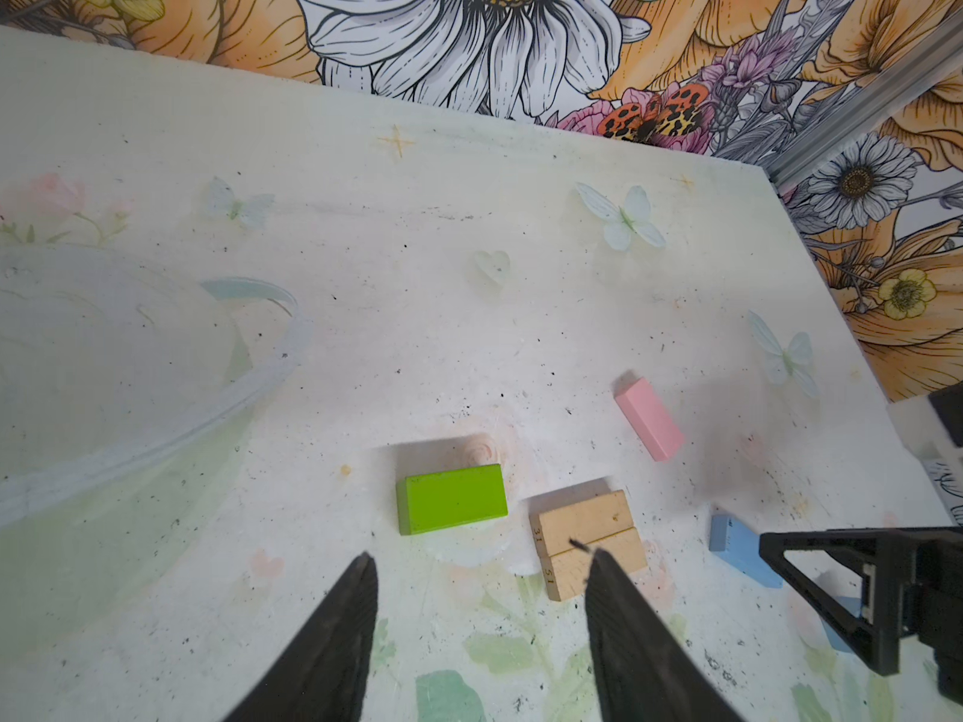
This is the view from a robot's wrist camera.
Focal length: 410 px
Operator: Do I correct left or right to get aligned with the green brick at (445, 500)?
A. right
B. left
Robot: B.
Operator: Is the pink brick at (637, 399) further left than the gripper is?
A. No
B. Yes
Robot: A.
